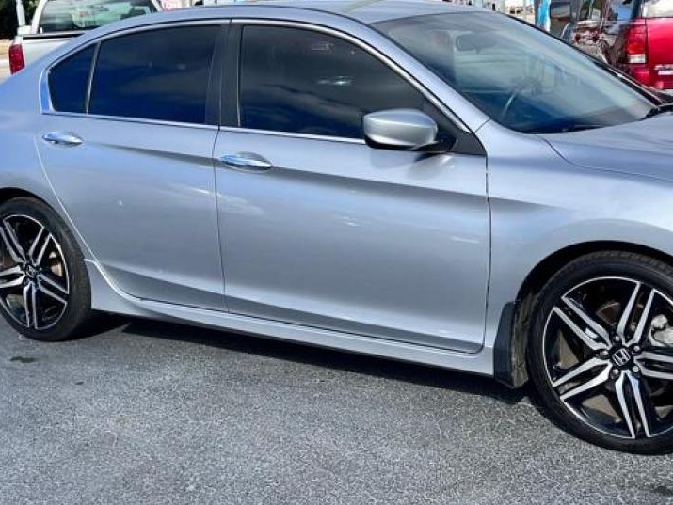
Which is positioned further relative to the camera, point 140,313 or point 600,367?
point 140,313

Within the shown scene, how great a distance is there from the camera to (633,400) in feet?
12.0

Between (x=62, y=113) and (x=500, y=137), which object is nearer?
(x=500, y=137)

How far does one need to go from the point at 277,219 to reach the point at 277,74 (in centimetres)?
65

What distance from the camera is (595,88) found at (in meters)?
4.69

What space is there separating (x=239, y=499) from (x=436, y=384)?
1.20 m

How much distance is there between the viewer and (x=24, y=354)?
5.43 m

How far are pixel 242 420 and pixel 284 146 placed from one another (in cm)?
115

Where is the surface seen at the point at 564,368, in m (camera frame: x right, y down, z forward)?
(0.84, 0.43, 3.81)

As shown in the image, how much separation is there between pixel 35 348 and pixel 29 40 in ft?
32.0

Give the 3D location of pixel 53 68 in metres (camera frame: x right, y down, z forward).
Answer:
(-1.42, -0.93, 5.41)

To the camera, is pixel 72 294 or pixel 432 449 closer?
pixel 432 449

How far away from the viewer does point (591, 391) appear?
376cm

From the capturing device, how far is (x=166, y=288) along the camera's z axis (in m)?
4.88

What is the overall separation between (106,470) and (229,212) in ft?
3.88

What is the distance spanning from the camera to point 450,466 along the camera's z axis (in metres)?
3.77

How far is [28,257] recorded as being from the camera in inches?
213

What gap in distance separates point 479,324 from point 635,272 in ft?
2.21

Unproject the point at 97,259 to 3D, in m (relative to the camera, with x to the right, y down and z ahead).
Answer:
(-1.13, 0.03, 5.10)

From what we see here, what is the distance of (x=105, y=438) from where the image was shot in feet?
14.1

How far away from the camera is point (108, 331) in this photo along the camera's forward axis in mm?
5685
